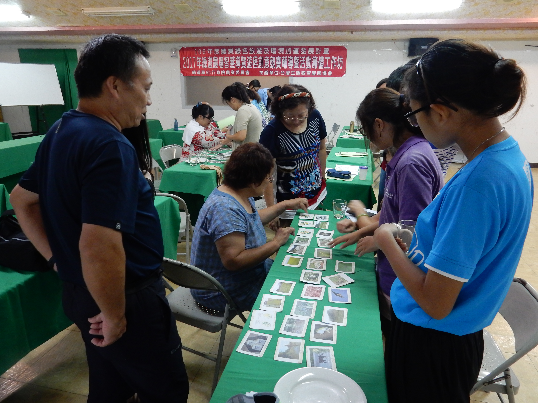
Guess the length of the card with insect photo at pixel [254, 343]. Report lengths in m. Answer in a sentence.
The longest measurement of the card with insect photo at pixel [254, 343] is around 0.108 metres.
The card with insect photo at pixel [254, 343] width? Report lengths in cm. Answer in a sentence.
The physical width of the card with insect photo at pixel [254, 343] comes out to 7.5 centimetres.
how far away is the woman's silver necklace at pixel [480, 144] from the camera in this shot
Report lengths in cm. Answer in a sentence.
The depth of the woman's silver necklace at pixel [480, 144] is 85.8 centimetres.
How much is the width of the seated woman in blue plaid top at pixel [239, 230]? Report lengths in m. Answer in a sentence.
In reality, the seated woman in blue plaid top at pixel [239, 230] is 0.370 metres wide.
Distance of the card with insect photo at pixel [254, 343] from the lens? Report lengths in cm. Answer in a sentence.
The card with insect photo at pixel [254, 343] appears at a camera distance of 111.9 centimetres.
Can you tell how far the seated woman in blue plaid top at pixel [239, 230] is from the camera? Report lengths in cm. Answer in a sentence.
Relative to the camera, the seated woman in blue plaid top at pixel [239, 230] sits at a depth of 151.2 centimetres.
